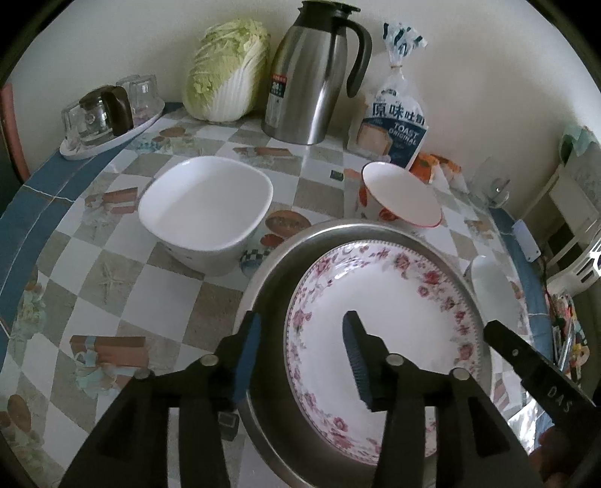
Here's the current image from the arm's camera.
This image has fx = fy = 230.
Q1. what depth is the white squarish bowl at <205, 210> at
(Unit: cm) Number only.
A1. 23.9

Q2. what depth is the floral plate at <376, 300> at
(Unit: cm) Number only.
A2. 19.1

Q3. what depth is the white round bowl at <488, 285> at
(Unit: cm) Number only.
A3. 23.8

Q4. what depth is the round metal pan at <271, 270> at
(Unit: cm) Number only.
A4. 15.0

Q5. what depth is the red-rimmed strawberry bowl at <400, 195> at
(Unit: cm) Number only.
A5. 28.5

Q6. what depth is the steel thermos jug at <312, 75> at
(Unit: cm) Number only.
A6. 28.0

